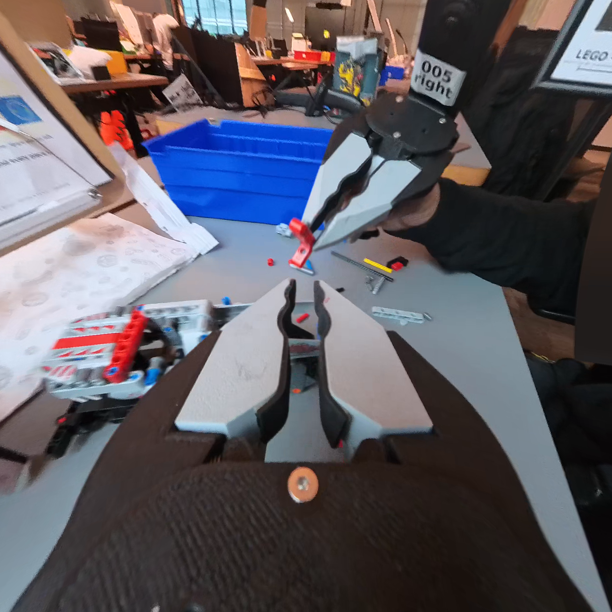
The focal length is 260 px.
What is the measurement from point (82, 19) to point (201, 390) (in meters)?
4.672

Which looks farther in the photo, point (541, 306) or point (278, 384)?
point (541, 306)

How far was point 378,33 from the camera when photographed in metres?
0.627

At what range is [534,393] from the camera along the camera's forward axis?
223 mm

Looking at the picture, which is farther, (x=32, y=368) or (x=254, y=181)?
(x=254, y=181)

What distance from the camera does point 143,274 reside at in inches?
11.29

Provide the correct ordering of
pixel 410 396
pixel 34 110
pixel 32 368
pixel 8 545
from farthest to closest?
pixel 34 110, pixel 32 368, pixel 8 545, pixel 410 396

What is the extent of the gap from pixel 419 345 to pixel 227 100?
2.715ft

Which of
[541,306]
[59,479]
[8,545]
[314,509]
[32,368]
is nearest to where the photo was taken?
[314,509]

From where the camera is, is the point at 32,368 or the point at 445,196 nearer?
the point at 32,368

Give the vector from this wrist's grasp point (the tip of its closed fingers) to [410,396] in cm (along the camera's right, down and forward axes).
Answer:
(2.9, 4.0, -8.1)

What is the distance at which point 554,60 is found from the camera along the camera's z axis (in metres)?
0.476

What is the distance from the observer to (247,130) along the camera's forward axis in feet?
1.624

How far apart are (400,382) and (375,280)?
0.859 feet

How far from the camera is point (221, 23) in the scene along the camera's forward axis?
4.756 metres

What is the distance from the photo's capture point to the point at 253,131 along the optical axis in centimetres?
49.5

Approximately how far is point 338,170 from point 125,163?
1.242ft

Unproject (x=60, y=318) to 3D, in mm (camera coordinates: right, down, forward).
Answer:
(-223, 11, 233)

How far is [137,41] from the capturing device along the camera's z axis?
12.678 feet

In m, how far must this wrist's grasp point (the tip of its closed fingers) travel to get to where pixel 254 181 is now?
0.275

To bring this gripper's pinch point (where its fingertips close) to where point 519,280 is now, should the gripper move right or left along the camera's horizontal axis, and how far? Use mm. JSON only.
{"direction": "right", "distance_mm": 250}

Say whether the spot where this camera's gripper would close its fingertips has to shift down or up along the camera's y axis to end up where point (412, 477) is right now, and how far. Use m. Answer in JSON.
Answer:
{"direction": "down", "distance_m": 0.049}

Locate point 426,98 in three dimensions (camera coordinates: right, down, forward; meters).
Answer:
(0.096, -0.166, 0.205)

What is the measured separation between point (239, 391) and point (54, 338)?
0.800ft

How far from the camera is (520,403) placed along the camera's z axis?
217 mm

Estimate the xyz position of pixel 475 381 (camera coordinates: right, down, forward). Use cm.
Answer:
(15.2, 6.7, 23.0)

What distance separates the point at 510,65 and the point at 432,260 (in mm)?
1187
